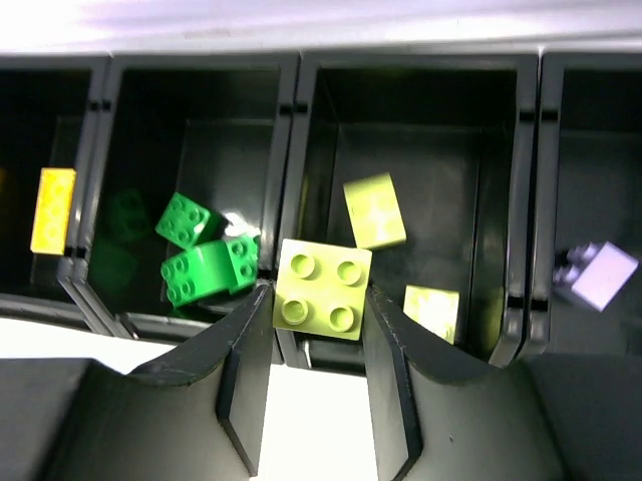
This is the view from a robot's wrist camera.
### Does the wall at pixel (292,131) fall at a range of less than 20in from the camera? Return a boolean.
true

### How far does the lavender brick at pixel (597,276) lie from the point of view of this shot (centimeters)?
~21.0cm

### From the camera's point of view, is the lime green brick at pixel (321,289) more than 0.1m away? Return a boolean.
true

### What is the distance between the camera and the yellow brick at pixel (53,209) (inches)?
~11.6in

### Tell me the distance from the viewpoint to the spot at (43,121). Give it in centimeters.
~31.6cm

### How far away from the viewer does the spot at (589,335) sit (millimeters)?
~237mm

